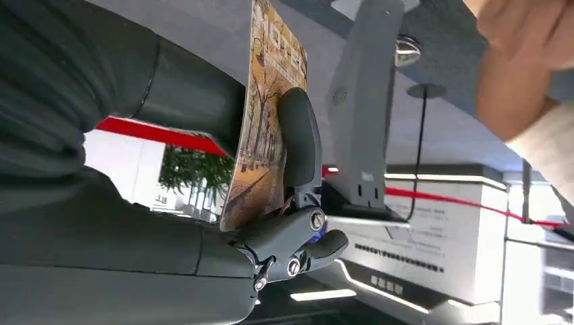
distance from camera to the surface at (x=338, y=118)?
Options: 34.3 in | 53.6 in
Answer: 53.6 in
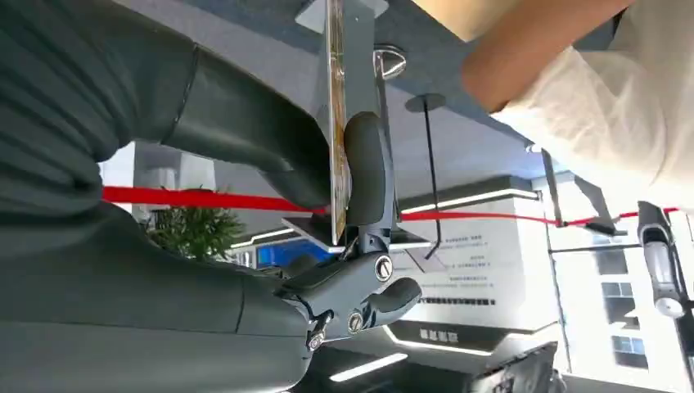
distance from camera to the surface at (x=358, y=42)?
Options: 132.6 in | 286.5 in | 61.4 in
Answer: 61.4 in
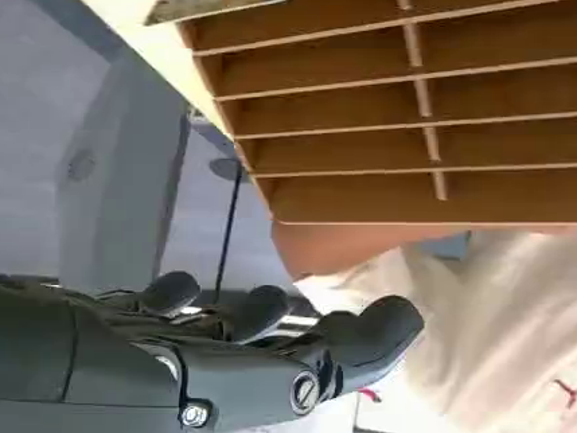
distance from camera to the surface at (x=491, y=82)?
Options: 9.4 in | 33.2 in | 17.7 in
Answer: 9.4 in
